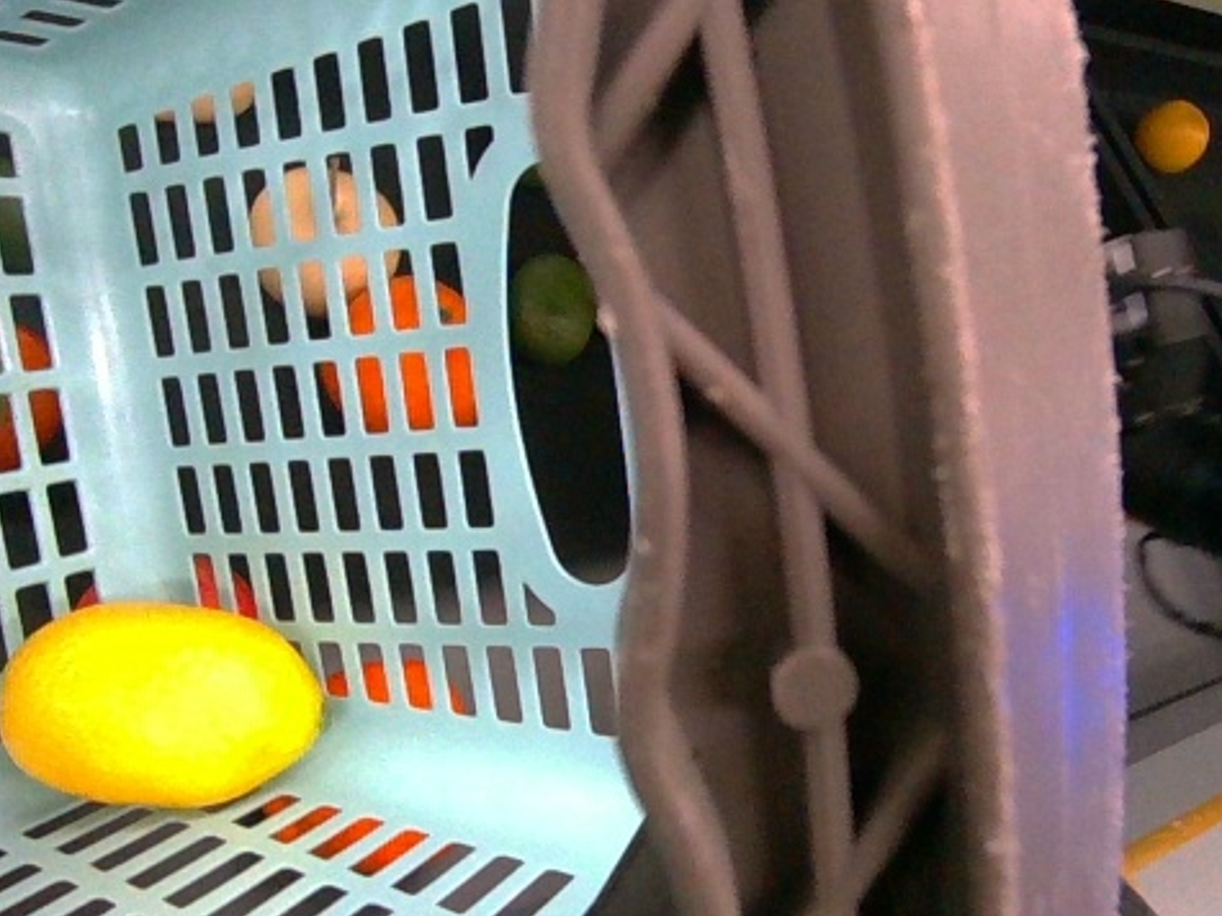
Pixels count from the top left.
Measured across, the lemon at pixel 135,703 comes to 5 cm.
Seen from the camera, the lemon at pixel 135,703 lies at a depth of 27 cm.
